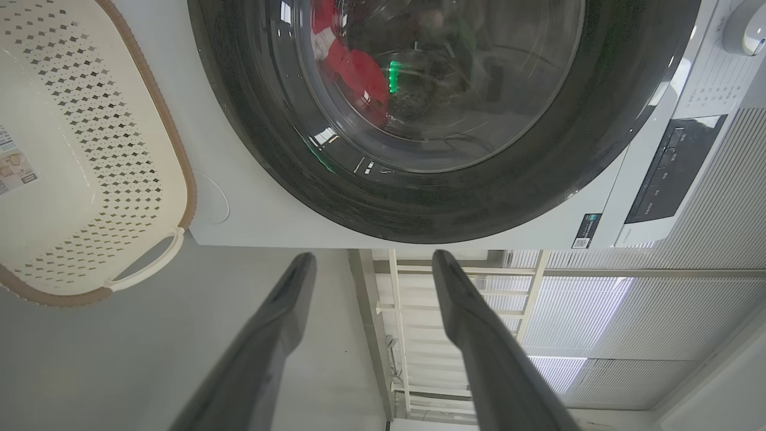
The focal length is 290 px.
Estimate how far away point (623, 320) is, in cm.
175.6
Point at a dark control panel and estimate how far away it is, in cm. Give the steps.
Pixel: (676, 170)
Edges: (644, 221), (699, 117)
Size in pixels = √((699 − 644)² + (221 − 117)²) = 118 px
Actual size ≈ 13.8 cm
Depth = focal length × actual size ÷ size in pixels = 290 × 13.8 ÷ 118 = 33.9 cm
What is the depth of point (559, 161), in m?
0.346
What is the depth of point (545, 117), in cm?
34.5
